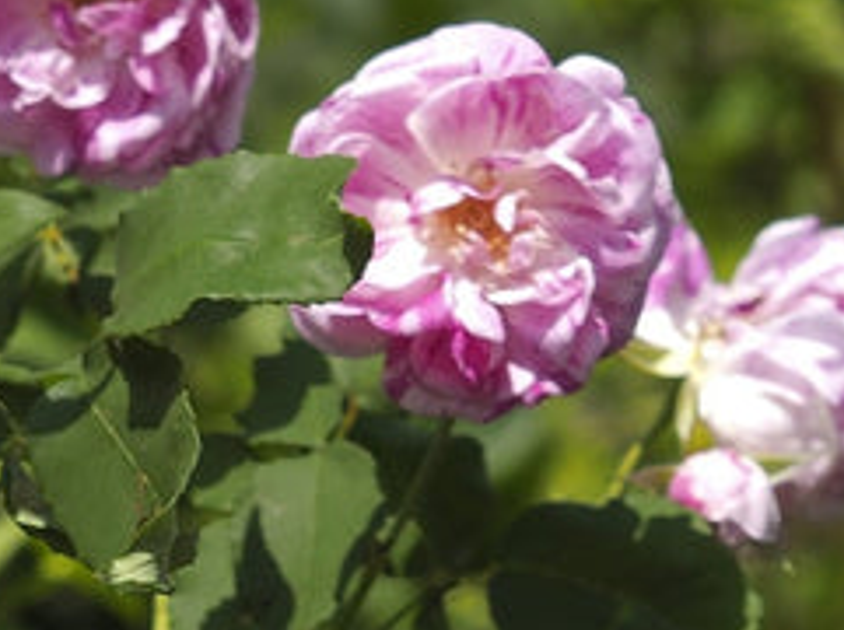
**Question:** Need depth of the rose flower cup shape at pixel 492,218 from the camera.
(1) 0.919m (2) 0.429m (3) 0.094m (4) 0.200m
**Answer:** 1

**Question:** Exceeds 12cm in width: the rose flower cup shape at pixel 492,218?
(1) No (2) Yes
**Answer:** 1

